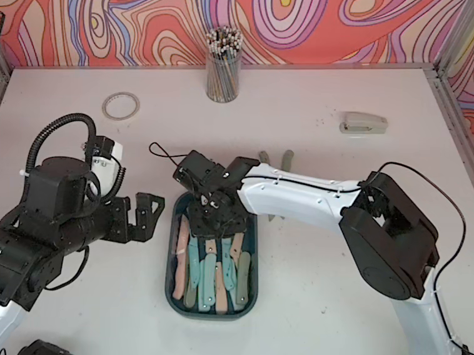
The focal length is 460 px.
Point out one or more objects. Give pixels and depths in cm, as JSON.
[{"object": "clear pencil cup", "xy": [224, 45], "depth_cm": 102.3}, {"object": "masking tape roll", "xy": [138, 105], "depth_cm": 114.7}]
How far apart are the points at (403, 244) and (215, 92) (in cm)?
66.3
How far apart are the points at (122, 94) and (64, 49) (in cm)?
21.5
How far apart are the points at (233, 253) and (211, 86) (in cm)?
41.9
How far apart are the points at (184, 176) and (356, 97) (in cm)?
60.1
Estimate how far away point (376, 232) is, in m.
0.519
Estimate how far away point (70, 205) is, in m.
0.547
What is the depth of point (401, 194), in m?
0.557
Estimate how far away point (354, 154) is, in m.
1.058
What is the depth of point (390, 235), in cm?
55.7
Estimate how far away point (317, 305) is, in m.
0.847
